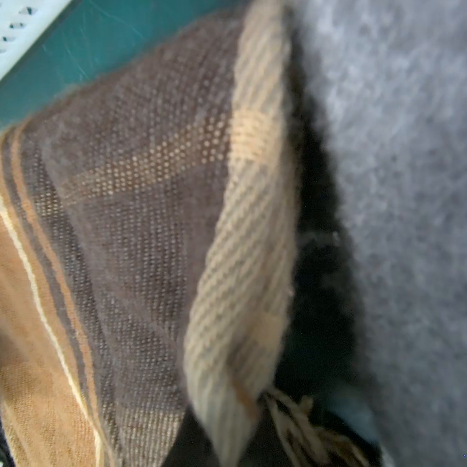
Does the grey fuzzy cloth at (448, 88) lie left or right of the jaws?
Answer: right
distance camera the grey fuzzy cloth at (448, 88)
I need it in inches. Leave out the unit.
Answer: 1.8
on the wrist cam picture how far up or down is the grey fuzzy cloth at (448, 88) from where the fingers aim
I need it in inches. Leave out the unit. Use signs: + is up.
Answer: +3.5
